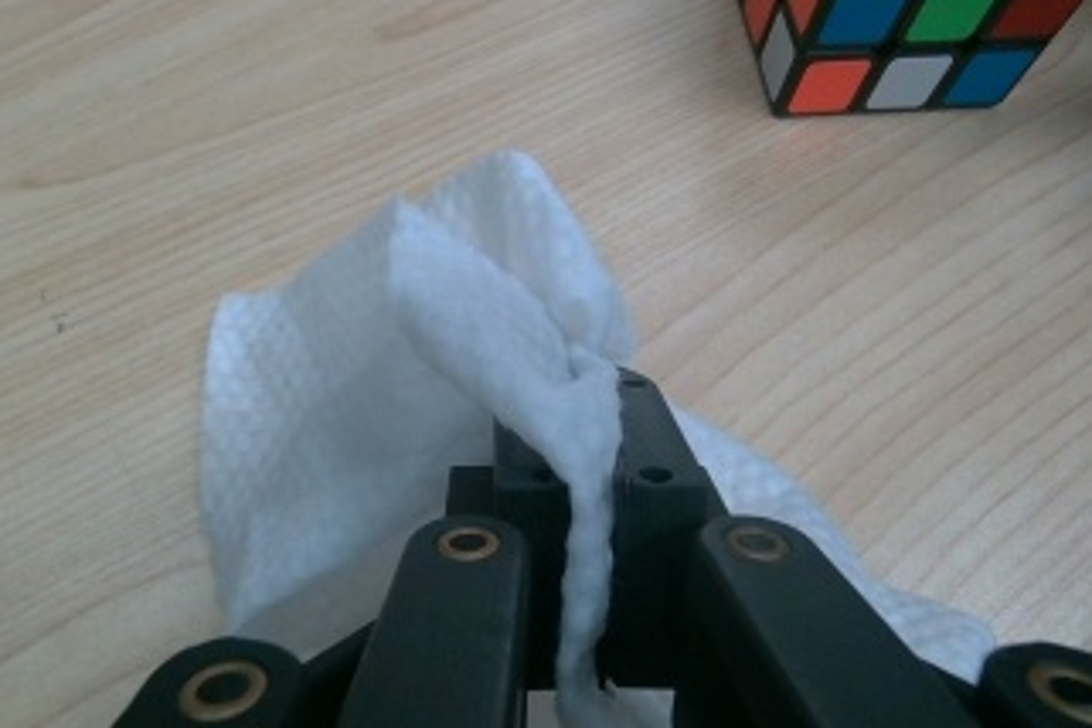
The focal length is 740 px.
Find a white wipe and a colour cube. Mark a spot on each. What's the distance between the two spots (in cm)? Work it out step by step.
White wipe: at (447, 328), depth ≈ 10.0 cm
Colour cube: at (858, 52), depth ≈ 15.7 cm
Offset in the image plane ≈ 10.6 cm
Depth offset = 15.7 - 10.0 = 5.7 cm
Distance = √(offset in the image plane² + depth offset²) = √(10.6² + 5.7²) = 12.0 cm
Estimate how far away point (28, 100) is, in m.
0.176
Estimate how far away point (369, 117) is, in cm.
17.4
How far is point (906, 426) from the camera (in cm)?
14.4
